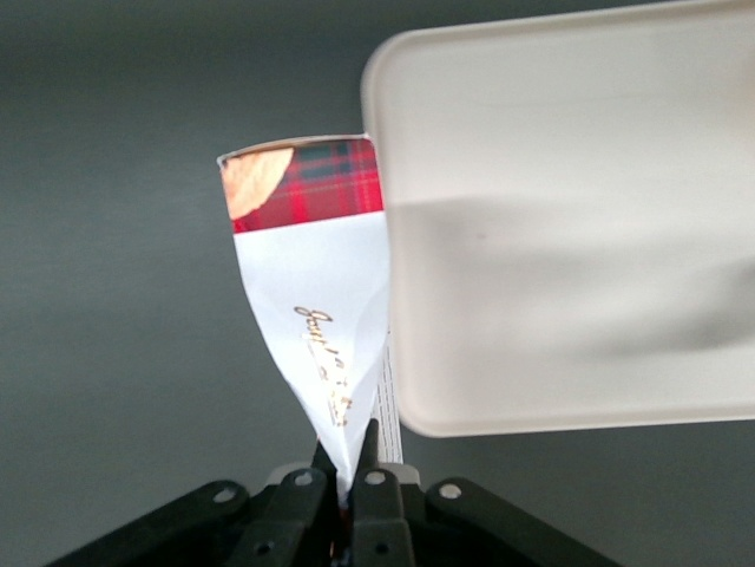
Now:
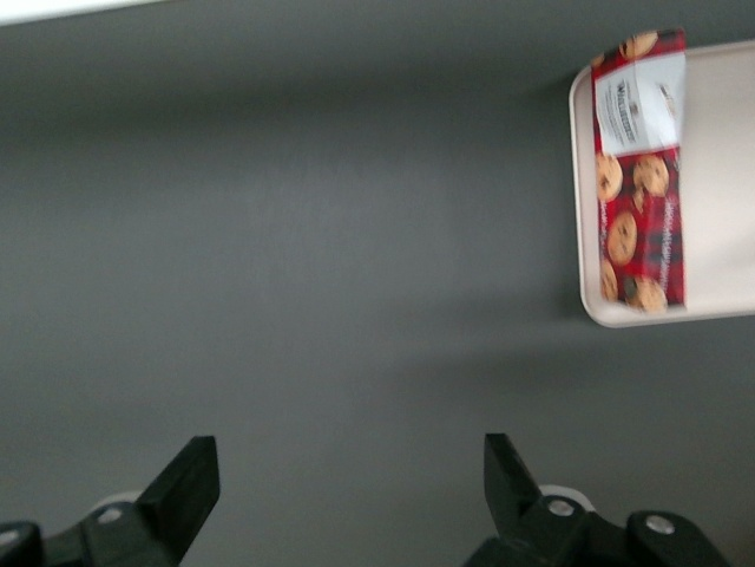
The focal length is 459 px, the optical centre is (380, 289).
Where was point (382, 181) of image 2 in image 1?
[101, 208]
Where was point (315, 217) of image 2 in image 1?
[7, 259]
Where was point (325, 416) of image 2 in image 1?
[44, 540]
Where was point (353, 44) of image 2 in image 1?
out of view
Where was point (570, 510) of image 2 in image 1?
on the gripper
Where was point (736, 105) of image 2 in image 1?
[629, 109]
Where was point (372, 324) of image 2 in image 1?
[101, 415]
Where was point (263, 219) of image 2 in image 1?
out of view
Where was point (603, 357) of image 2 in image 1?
[433, 475]
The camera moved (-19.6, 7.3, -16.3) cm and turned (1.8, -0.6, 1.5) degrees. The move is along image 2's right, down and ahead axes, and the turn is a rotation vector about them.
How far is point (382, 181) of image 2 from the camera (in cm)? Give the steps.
In image 1: (101, 208)
Lens distortion: small
Corrected for the turn = (101, 208) rotated by (-1.8, 0.6, -1.5) degrees = (107, 230)
Parallax in x = 107 − 382 = -275 px
Pixels from centre = 107 − 380 = -273 px
Depth = (focal length × move right − pixels from centre × move ahead) / parallax = (459 × (-19.6) − (-273) × (-16.3)) / (-275) = (-8996.4 − 4449.9) / (-275) = -13446.3 / (-275) = 48.9 cm
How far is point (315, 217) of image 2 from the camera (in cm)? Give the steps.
In image 1: (7, 259)
Lens distortion: small
Corrected for the turn = (7, 259) rotated by (-1.8, 0.6, -1.5) degrees = (15, 283)
Parallax in x = 15 − 315 = -300 px
Pixels from centre = 15 − 380 = -365 px
Depth = (focal length × move right − pixels from centre × move ahead) / parallax = (459 × (-19.6) − (-365) × (-16.3)) / (-300) = (-8996.4 − 5949.5) / (-300) = -14945.9 / (-300) = 49.8 cm
